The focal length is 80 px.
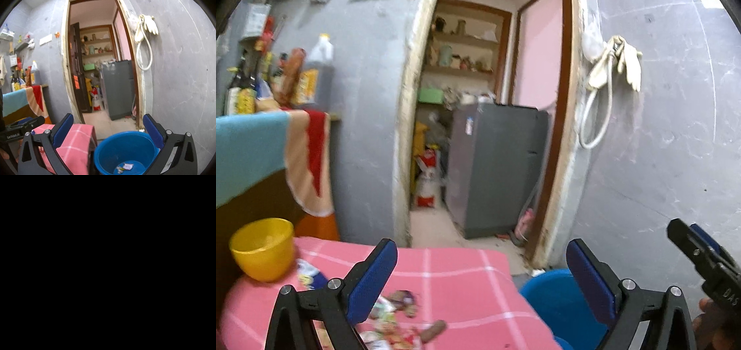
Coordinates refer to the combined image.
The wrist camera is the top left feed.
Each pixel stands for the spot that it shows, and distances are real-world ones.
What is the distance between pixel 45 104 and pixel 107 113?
92.4cm

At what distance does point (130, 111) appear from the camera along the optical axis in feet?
3.840

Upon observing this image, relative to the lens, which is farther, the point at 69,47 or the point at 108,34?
the point at 108,34

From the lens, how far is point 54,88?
664mm

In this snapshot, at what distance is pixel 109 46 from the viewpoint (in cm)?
184.3

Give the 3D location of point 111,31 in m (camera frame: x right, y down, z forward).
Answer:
(0.110, -1.420, 1.658)

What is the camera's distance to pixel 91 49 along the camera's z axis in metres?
1.763

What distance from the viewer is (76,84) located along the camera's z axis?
145.0cm

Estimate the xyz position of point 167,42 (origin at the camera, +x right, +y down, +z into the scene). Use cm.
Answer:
(42.2, -32.8, 38.8)

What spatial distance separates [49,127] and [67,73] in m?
0.485

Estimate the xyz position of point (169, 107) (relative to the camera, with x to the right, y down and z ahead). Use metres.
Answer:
(0.493, 0.142, 0.508)

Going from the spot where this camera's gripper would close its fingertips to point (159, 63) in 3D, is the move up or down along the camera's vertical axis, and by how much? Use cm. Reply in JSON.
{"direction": "up", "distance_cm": 25.3}

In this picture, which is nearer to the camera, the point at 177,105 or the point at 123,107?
the point at 177,105

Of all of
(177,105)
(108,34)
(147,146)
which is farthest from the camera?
(108,34)

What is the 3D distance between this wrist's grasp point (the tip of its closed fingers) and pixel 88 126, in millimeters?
271

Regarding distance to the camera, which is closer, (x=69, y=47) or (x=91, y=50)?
(x=69, y=47)

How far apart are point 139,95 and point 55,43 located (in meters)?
0.982

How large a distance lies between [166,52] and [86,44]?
1.806m

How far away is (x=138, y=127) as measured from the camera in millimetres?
869

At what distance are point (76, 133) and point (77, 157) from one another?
121mm

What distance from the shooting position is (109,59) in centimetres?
189.3

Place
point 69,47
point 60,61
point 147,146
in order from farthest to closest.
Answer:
1. point 69,47
2. point 60,61
3. point 147,146

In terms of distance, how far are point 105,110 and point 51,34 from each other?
58.52 inches

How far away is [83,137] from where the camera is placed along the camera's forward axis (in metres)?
0.272

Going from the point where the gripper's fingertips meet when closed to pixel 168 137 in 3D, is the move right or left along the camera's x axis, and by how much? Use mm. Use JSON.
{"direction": "right", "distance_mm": 57}

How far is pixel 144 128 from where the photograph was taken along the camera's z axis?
0.818m

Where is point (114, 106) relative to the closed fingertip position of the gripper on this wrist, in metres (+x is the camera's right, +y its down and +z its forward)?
(0.107, 0.190, 0.994)
